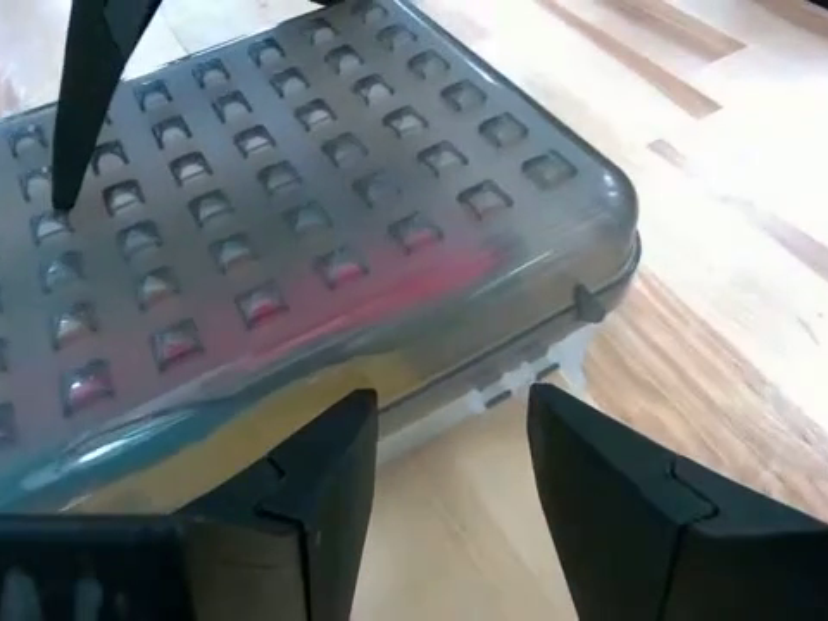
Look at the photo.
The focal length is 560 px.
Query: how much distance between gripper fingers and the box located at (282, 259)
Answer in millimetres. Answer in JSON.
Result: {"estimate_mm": 50}
